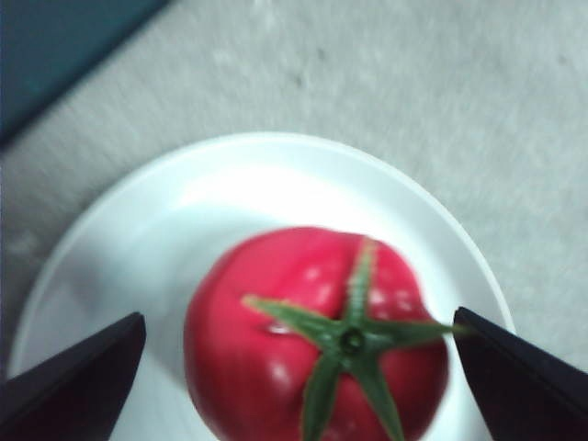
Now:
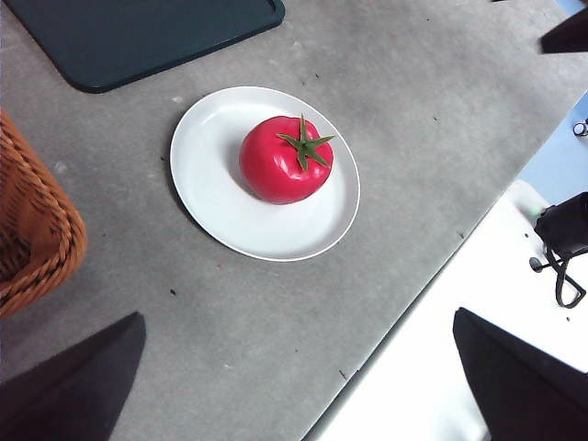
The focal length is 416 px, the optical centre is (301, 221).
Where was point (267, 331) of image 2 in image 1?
out of view
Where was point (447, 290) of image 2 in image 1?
out of view
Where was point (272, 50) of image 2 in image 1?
[213, 30]
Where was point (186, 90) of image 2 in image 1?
[41, 208]
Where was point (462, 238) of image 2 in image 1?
out of view
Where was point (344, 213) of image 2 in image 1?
hidden
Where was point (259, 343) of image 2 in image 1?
out of view
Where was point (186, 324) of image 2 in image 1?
out of view
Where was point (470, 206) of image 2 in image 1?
out of view
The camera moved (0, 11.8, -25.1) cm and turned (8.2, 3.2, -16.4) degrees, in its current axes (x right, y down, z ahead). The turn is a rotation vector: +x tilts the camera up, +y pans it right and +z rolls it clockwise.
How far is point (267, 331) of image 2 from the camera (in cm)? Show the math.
Same point in image 1: out of view, so can't triangulate
Estimated depth ≈ 35.2 cm
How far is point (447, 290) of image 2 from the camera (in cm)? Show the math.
Same point in image 1: out of view, so can't triangulate
Estimated depth ≈ 44.0 cm
